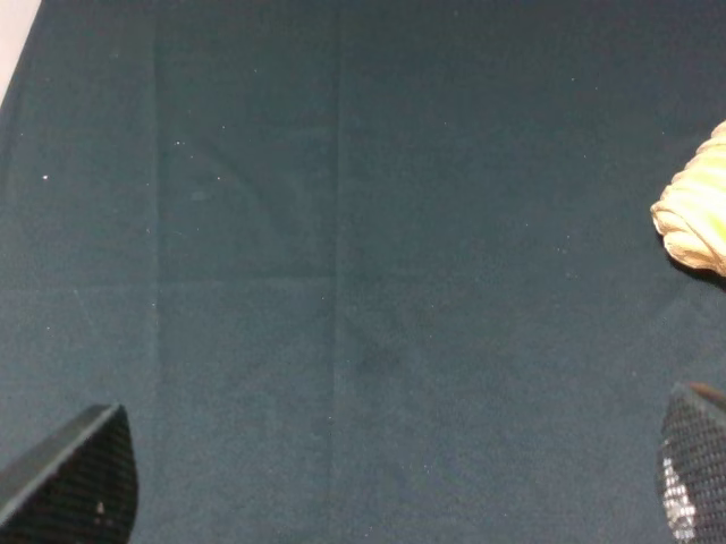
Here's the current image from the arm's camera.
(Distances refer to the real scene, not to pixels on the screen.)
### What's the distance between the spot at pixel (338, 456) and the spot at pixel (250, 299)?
0.104 meters

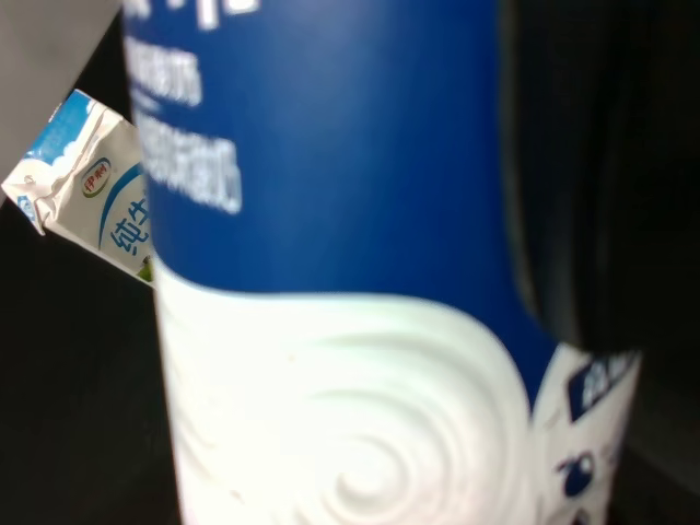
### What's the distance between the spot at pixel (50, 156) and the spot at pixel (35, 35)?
0.230 meters

